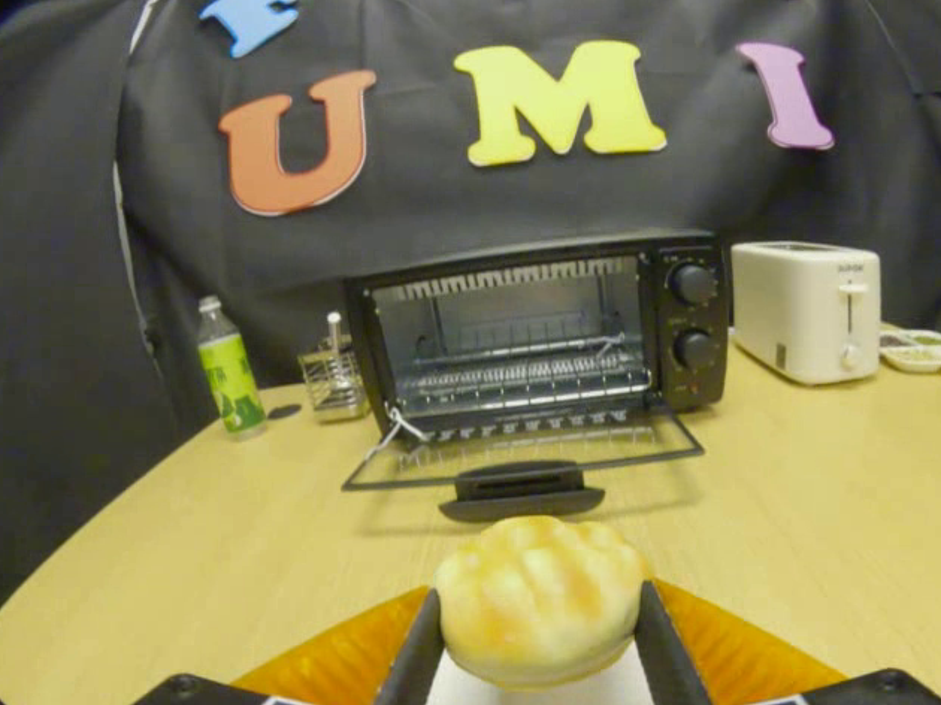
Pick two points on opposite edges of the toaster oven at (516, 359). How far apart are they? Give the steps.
Actual size ≈ 32.7 cm
Endpoints: (363, 375), (727, 338)
Size in the image = √((727 - 363)² + (375 - 338)²) = 366 px
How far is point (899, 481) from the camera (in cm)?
28.5
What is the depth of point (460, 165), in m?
0.703
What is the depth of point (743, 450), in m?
0.379
